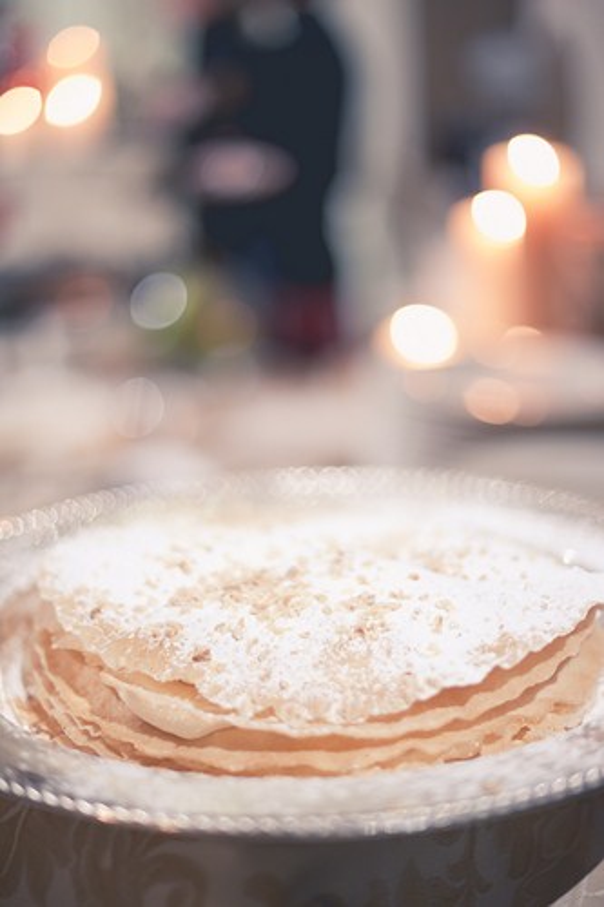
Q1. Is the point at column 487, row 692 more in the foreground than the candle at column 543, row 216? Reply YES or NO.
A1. YES

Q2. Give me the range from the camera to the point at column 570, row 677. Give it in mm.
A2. In camera coordinates, the point at column 570, row 677 has a depth of 837 millimetres.

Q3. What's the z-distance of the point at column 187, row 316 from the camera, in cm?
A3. The camera sees the point at column 187, row 316 at a depth of 160.8 centimetres.

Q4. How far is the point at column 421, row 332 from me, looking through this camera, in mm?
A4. The z-distance from the camera to the point at column 421, row 332 is 1304 millimetres.

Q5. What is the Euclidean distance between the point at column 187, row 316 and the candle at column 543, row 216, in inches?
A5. The direct distance between the point at column 187, row 316 and the candle at column 543, row 216 works out to 16.7 inches.

